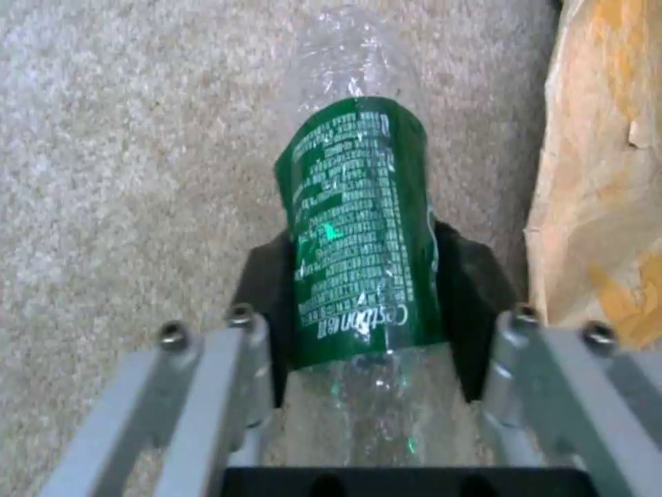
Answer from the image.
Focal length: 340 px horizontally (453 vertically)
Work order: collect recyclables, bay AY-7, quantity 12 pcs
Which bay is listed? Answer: Bay AY-7
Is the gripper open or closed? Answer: It is closed around the bottle.
Please report the distance between the lens and point 481,324. Report lengths in inches. Answer: 3.3 inches
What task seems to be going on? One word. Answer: Grasping
How far away does the bottle seen at 358,228 sit from the point where this was shot in inches? Answer: 3.7 inches
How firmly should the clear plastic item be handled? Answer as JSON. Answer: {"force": "gentle", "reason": "thin plastic crushes easily"}
Tell me the distance from the viewpoint to point 50,177. Report lengths in inches. Answer: 6.1 inches
